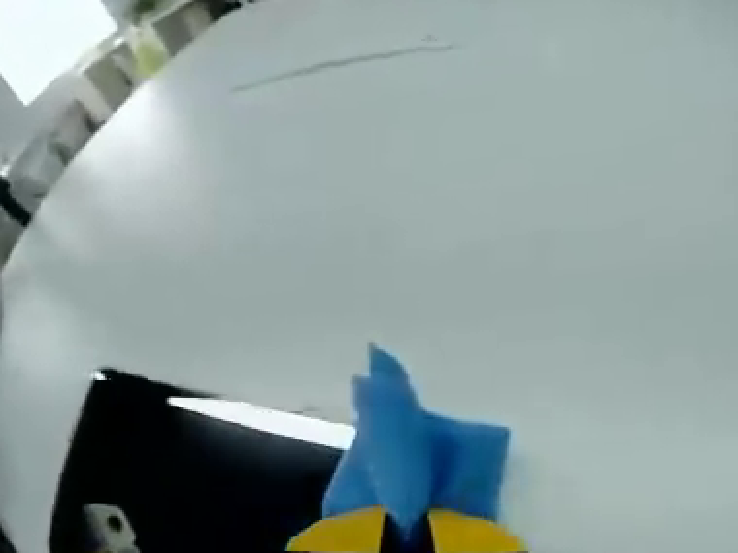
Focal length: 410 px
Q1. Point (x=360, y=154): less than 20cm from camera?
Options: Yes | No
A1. No

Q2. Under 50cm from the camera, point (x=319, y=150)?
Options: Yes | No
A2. Yes

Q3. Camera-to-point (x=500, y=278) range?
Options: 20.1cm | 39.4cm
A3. 20.1cm

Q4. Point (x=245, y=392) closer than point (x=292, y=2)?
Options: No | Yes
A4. Yes

